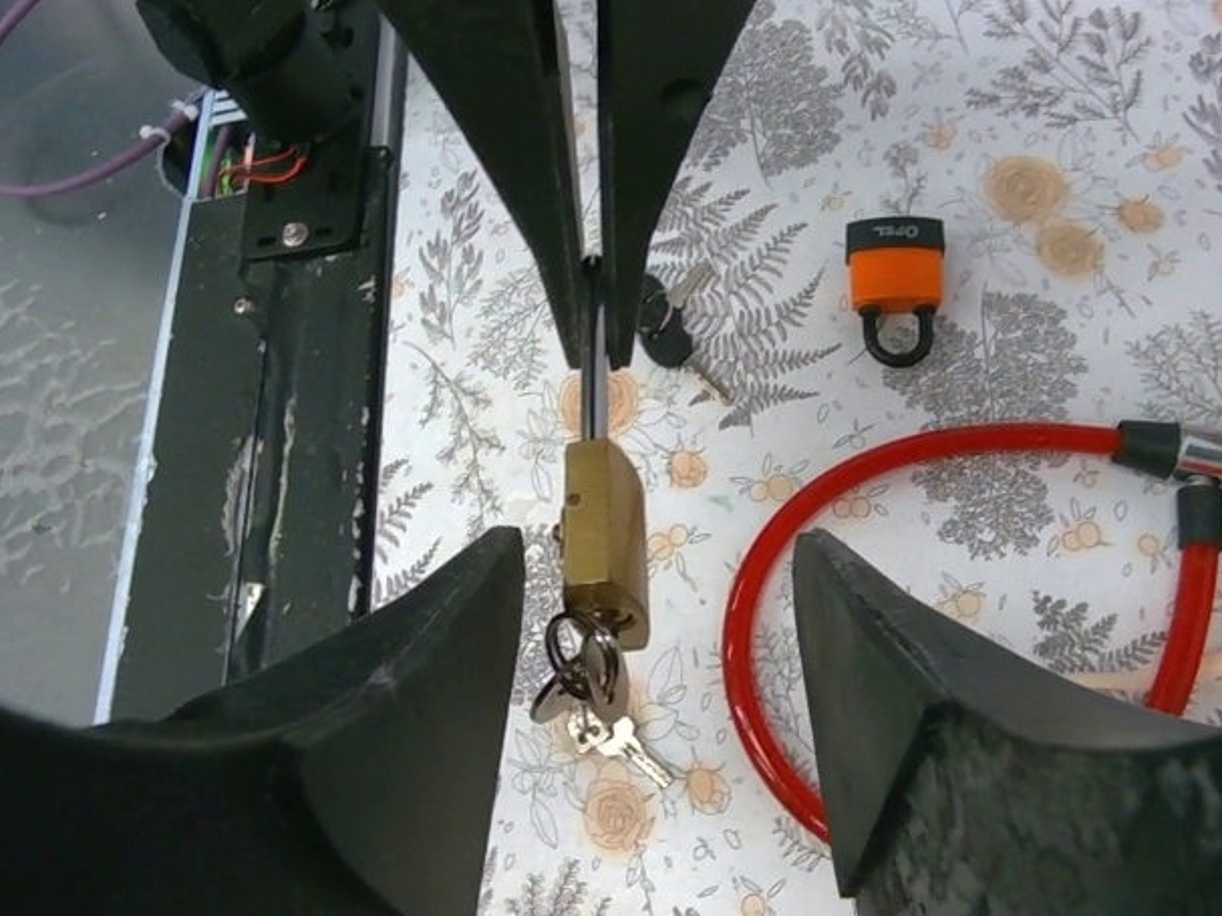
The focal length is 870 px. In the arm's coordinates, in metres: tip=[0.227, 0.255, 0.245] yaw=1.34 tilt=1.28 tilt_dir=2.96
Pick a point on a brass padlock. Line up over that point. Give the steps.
Brass padlock: pixel (602, 538)
Where the gripper would land: (657, 549)
Gap right in the image ≈ -0.006 m
Gap up in the image ≈ -0.002 m
Image right, in the arm's axes = (cos(yaw), sin(yaw)) = (cos(1.34), sin(1.34)) = (0.229, 0.973)
Image up, in the arm's axes = (-sin(yaw), cos(yaw)) = (-0.973, 0.229)
Move = gap right * image right + gap up * image up = -0.006 * (0.229, 0.973) + (-0.002) * (-0.973, 0.229) = (0.001, -0.006) m
Target = tip + move = (0.227, 0.255) + (0.001, -0.006) = (0.228, 0.249) m
Distance to move = sqrt(0.001^2 + (-0.006)^2) = 0.006 m
Lined up before the move (within 0.02 m)? 0.006 < 0.02, so yes
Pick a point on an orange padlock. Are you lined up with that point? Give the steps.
Orange padlock: pixel (894, 246)
Where the gripper would land: (657, 549)
Gap right in the image ≈ 0.077 m
Gap up in the image ≈ 0.202 m
Image right, in the arm's axes = (cos(yaw), sin(yaw)) = (cos(1.34), sin(1.34)) = (0.229, 0.973)
Image up, in the arm's axes = (-sin(yaw), cos(yaw)) = (-0.973, 0.229)
Move = gap right * image right + gap up * image up = 0.077 * (0.229, 0.973) + 0.202 * (-0.973, 0.229) = (-0.179, 0.121) m
Target = tip + move = (0.227, 0.255) + (-0.179, 0.121) = (0.048, 0.376) m
Distance to move = sqrt((-0.179)^2 + 0.121^2) = 0.216 m
Lined up (within 0.02 m)? 0.216 >= 0.02, so no
